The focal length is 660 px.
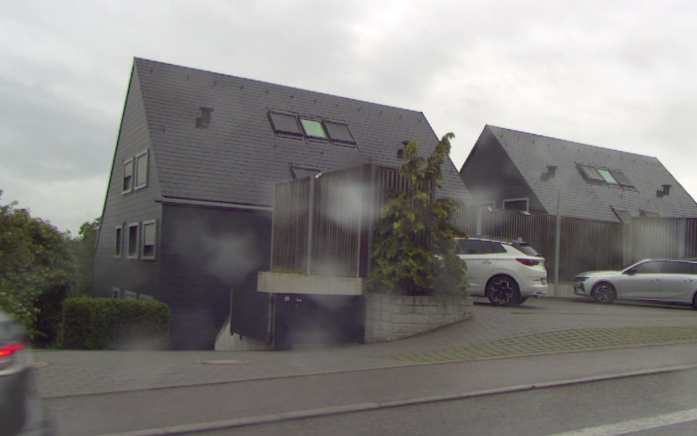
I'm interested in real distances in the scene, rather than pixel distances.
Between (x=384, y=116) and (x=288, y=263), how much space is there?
2022 cm

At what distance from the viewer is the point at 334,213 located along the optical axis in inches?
564

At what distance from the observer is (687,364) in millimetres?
8857

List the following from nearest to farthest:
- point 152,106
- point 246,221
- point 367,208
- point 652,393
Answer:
1. point 652,393
2. point 367,208
3. point 246,221
4. point 152,106

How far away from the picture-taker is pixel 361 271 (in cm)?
1332

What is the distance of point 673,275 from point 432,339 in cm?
1183

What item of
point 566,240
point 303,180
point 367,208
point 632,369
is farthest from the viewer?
point 566,240

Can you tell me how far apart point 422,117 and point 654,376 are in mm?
29498

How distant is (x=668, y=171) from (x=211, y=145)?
3430 cm

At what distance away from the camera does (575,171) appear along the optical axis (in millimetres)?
39916

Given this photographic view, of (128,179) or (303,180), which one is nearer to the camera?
(303,180)

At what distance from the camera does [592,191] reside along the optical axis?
128 ft

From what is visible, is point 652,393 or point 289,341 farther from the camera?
point 289,341

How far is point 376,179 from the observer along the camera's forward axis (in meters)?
13.6

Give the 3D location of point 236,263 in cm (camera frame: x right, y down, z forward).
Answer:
(-426, 166, 2477)

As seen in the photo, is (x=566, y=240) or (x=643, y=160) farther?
(x=643, y=160)

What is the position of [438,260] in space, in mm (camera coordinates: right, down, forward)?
(1748, 809, 12955)

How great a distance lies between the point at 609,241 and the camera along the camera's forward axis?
24.2 metres

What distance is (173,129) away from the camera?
2635 centimetres

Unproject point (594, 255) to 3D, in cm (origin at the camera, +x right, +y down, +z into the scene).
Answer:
(876, 128, 2377)

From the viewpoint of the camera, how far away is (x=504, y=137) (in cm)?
3929

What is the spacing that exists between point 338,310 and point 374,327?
802 mm

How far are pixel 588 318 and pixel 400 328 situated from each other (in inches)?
144
